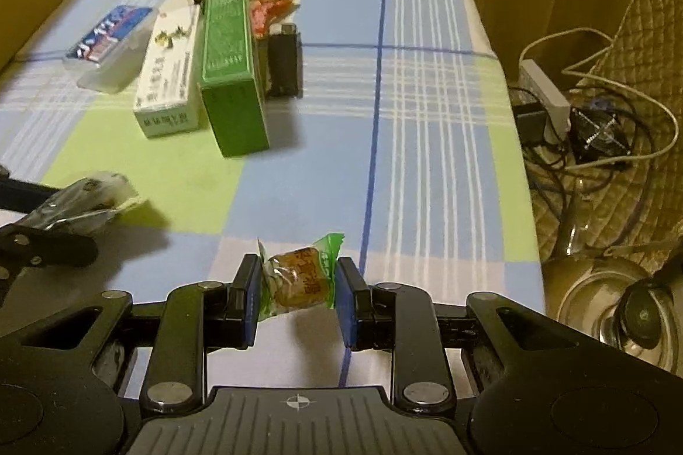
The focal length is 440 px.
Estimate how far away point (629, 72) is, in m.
0.613
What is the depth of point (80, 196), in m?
0.209
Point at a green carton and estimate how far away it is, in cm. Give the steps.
Pixel: (231, 96)
Endpoints: (200, 77), (257, 69)
Apparent span = √((257 − 200)² + (77 − 69)²) = 58 px
Actual span ≈ 3.3 cm
Depth = focal length × actual span / apparent span = 440 × 3.3 / 58 = 25.0 cm
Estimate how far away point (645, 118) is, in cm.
57.1
